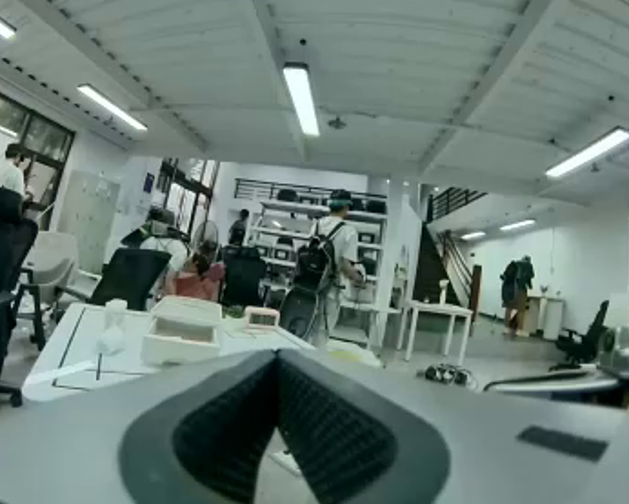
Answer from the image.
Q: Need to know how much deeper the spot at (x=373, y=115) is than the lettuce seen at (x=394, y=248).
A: I can't find the lettuce in this picture.
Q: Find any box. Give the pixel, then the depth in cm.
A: (x=186, y=332), 71cm
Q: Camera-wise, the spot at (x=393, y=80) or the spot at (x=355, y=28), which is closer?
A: The spot at (x=355, y=28)
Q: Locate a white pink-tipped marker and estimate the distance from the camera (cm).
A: I can't see the white pink-tipped marker here.
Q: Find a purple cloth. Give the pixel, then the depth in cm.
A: This photo doesn't show any purple cloth.
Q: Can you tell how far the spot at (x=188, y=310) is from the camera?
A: 78cm
